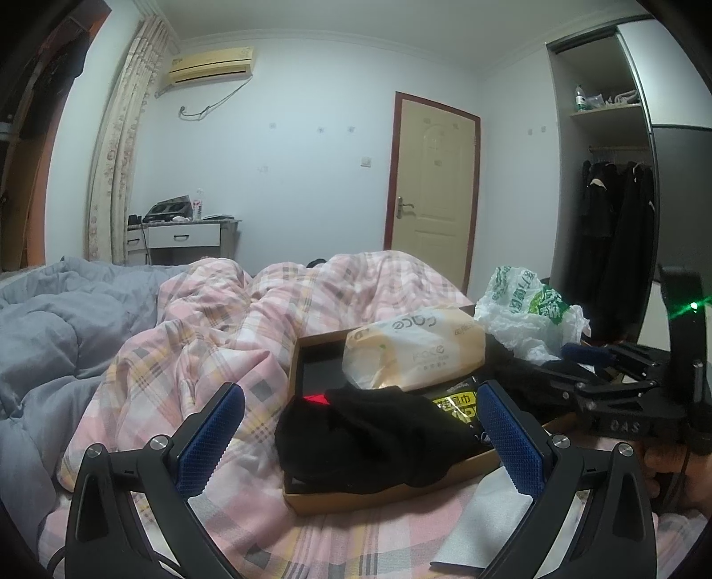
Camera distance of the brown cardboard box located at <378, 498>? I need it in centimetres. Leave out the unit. 14.8
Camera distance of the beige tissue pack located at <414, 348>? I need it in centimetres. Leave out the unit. 28.9
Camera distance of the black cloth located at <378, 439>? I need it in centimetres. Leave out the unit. 15.1
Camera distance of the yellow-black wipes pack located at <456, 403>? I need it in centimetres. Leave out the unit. 19.9
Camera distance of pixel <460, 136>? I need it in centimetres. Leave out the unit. 215.2
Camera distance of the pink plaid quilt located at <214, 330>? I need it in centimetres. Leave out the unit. 31.4
